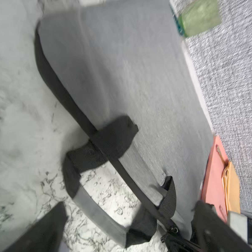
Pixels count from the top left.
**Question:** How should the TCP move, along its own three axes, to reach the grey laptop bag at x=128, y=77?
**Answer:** Right: 0.4 centimetres, up: 5.8 centimetres, forward: 14.3 centimetres

